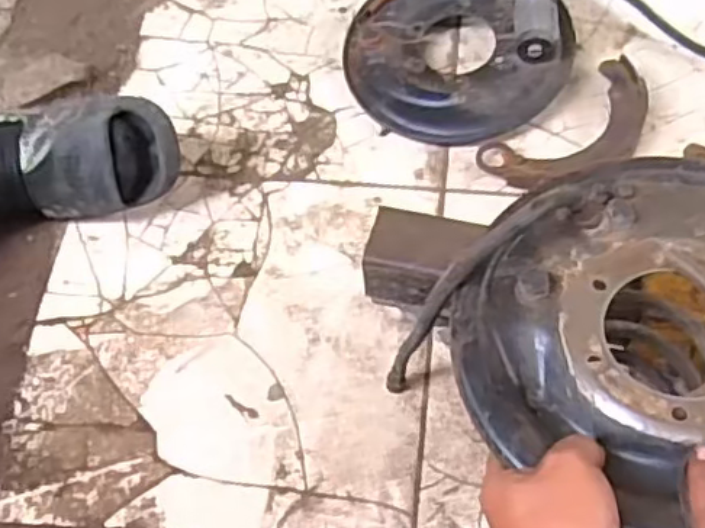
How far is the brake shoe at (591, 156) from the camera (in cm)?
96.3
